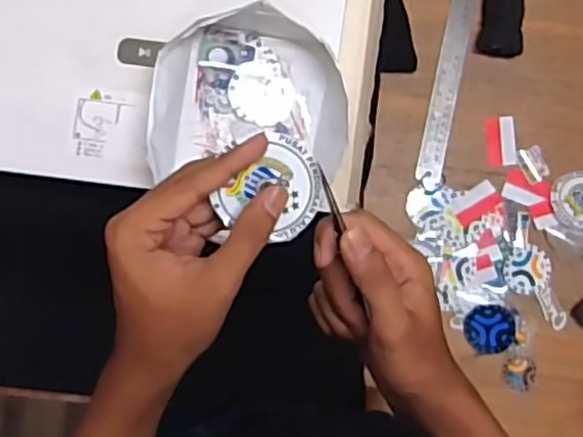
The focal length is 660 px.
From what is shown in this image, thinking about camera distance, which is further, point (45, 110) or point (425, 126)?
point (425, 126)

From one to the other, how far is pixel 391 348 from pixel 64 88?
38.3 centimetres

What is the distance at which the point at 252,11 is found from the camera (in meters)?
0.55

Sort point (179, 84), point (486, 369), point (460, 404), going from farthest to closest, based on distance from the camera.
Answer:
point (486, 369), point (179, 84), point (460, 404)

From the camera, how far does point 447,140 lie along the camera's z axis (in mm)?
765

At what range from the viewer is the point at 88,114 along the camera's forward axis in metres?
0.59

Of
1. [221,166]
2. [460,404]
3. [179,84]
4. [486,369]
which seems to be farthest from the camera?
[486,369]

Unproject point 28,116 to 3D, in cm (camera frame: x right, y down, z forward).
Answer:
(-23.6, -9.1, 59.1)

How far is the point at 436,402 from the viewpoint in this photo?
40.3 cm

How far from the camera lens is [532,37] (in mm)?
766

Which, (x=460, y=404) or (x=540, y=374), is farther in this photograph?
(x=540, y=374)

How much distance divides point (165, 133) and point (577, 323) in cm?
50.8

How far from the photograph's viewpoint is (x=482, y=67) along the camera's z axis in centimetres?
77.1

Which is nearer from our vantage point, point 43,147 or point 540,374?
point 43,147

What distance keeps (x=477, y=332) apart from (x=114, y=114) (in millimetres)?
453

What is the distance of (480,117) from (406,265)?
420 millimetres

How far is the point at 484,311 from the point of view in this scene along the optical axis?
746mm

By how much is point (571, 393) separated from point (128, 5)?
62.4 centimetres

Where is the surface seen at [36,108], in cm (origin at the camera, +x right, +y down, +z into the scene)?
(-22.9, -9.8, 59.0)

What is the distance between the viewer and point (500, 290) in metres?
0.75

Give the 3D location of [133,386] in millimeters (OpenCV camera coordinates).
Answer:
(-89, 94, 370)

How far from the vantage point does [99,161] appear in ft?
1.92
